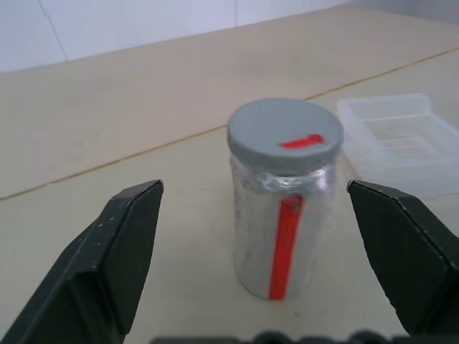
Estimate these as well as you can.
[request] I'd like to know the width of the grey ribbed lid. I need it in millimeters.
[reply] approximately 50mm
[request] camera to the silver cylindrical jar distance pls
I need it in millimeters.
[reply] approximately 117mm
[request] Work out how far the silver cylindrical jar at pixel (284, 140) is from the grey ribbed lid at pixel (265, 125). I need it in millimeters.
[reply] approximately 13mm
